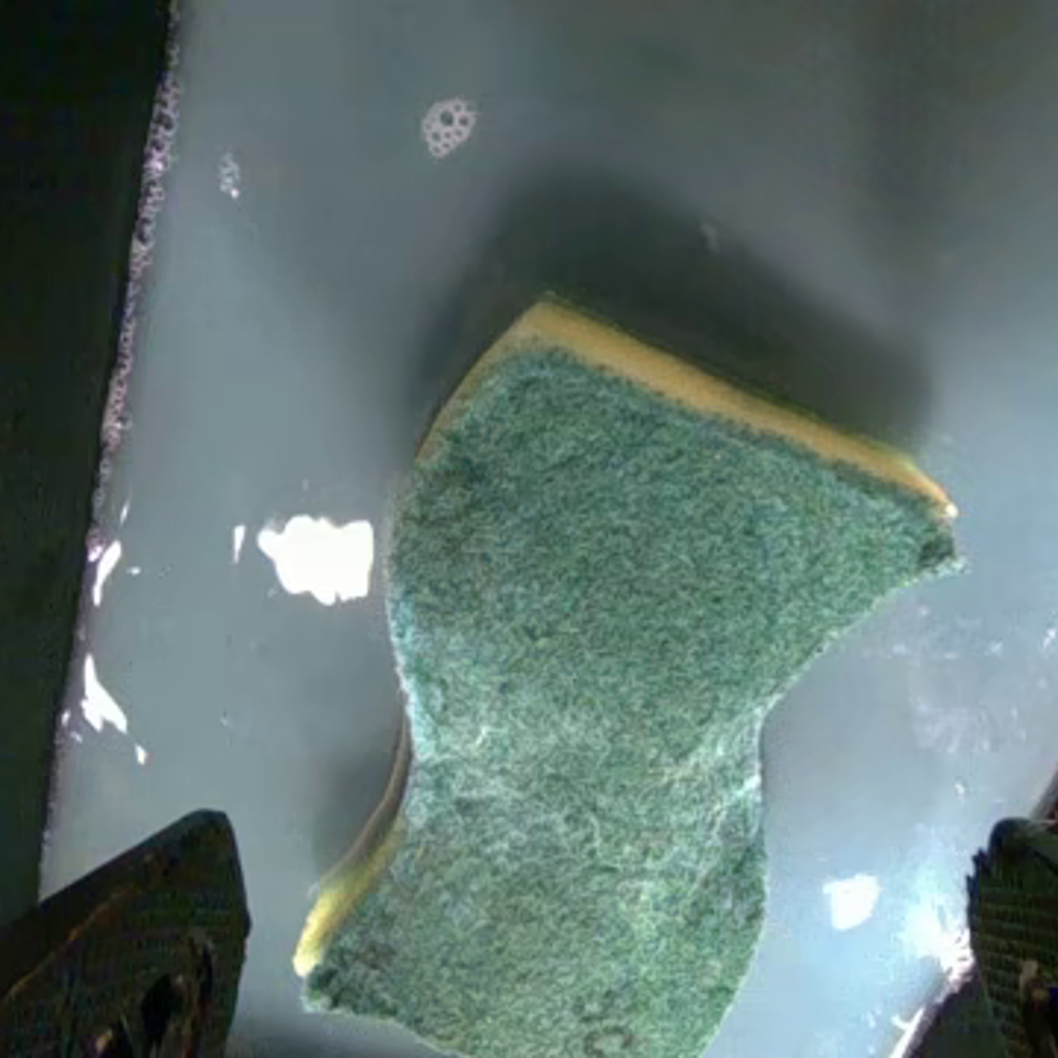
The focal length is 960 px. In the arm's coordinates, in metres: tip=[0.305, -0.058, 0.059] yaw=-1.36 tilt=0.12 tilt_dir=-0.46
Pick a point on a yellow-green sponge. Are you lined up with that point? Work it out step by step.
Yellow-green sponge: at (650, 530)
Spot straight below the gripper: (587, 709)
Error right in the image ≈ 0.007 m
Error up in the image ≈ 0.025 m
Image right, in the arm's axes = (cos(yaw), sin(yaw)) = (cos(-1.36), sin(-1.36)) = (0.209, -0.978)
Image up, in the arm's axes = (-sin(yaw), cos(yaw)) = (0.978, 0.209)
Move = error right · image right + error up · image up = 0.007 · (0.209, -0.978) + 0.025 · (0.978, 0.209) = (0.026, -0.002) m
Target = tip + move = (0.305, -0.058) + (0.026, -0.002) = (0.331, -0.060) m
Length of the move = √(0.026² + (-0.002)²) = 0.026 m
Lined up (within 0.02 m)? 0.026 ≥ 0.02, so no
